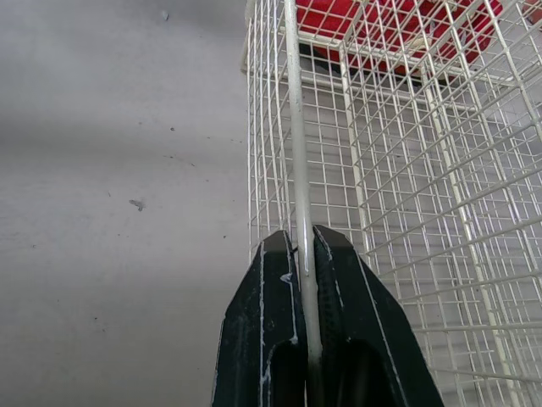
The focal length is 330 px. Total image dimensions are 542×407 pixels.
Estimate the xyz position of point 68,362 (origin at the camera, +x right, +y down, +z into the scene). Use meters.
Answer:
(-0.088, 0.068, 0.143)

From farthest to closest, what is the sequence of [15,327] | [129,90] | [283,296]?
[129,90], [15,327], [283,296]

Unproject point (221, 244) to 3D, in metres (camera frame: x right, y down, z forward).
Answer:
(-0.027, 0.021, 0.179)

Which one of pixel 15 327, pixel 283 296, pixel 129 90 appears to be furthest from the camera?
pixel 129 90

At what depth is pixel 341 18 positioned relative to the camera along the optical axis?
0.221m

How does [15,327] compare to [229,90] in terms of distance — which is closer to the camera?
[15,327]

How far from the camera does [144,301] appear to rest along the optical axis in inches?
6.28

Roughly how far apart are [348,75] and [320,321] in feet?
0.697

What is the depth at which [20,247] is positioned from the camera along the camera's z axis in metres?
0.154

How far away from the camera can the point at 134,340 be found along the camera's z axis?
0.152 m

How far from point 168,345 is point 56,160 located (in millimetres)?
111

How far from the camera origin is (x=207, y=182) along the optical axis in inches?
7.48

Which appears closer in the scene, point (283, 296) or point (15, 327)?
point (283, 296)

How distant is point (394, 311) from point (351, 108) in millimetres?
199

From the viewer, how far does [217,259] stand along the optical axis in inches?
6.92

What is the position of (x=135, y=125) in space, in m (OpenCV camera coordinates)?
(-0.079, -0.047, 0.191)

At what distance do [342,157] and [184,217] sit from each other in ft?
0.369

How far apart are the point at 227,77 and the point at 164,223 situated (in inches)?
4.29

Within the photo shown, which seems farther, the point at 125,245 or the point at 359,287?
the point at 125,245

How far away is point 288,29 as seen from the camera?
111 millimetres

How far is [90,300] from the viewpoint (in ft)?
0.504

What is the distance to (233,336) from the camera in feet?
0.200

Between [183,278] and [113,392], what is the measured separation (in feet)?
0.184
